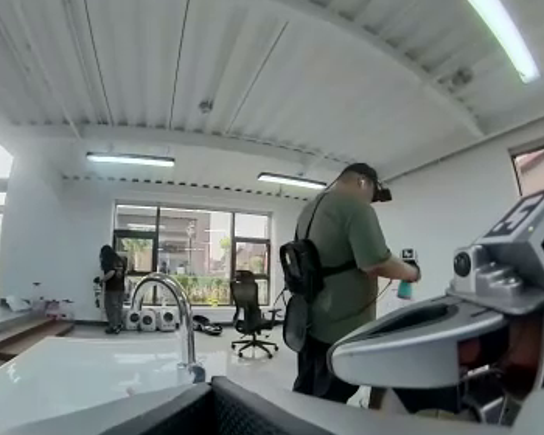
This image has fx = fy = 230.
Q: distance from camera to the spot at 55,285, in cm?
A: I'd estimate 280.3 centimeters.
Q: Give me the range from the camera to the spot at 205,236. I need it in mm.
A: Its depth is about 4466 millimeters.
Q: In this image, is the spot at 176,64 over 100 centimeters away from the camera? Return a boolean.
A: True
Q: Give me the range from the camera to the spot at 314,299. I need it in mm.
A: Close to 977 millimeters.
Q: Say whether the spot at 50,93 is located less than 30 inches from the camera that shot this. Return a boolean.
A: False
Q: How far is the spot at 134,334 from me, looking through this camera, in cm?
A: Maybe 291.1 centimeters.
